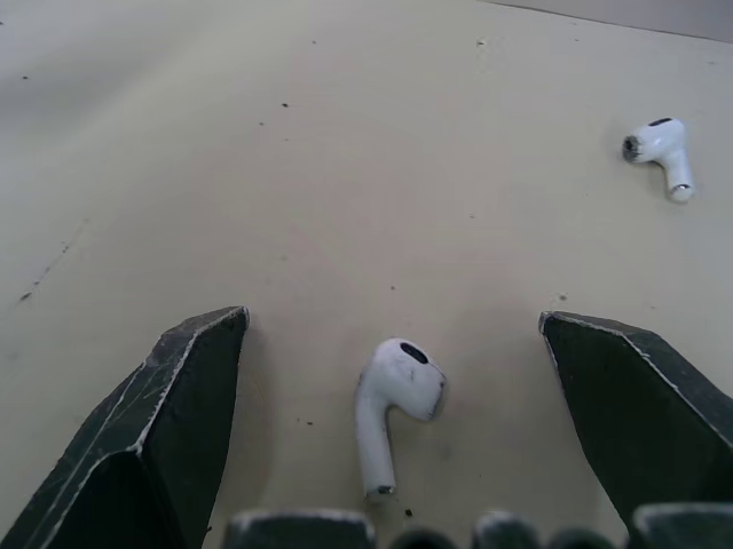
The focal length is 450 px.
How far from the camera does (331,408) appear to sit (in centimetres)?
9.6

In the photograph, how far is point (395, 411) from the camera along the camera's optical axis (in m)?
0.10

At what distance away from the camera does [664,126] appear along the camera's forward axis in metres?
0.14

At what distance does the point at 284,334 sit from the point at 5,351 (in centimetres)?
6.5

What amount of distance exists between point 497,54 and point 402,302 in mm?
122

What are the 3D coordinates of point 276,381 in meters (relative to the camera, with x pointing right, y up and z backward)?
(-0.020, -0.023, -0.098)

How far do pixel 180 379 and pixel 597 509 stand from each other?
0.272 ft

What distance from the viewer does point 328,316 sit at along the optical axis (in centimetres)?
10.7

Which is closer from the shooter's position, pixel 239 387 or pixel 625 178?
pixel 239 387

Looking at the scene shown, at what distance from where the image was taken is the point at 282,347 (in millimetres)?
102

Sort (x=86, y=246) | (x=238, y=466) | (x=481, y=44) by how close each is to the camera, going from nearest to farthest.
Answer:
(x=238, y=466)
(x=86, y=246)
(x=481, y=44)

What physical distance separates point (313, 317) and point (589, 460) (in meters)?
0.06

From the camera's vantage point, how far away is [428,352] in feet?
0.34

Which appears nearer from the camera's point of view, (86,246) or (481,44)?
(86,246)

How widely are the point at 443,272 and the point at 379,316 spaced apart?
2.1cm

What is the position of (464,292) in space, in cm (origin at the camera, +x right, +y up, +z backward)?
(2.4, -0.4, -11.2)

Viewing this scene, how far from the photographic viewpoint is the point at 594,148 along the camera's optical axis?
14.6 cm

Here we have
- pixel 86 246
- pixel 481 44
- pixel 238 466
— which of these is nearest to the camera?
pixel 238 466

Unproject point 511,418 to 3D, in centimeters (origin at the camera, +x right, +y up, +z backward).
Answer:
(3.1, -3.1, -9.6)

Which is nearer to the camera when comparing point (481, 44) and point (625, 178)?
point (625, 178)

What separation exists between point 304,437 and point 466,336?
0.142ft

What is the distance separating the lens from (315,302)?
10.8cm

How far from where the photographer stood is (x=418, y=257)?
11.6 centimetres
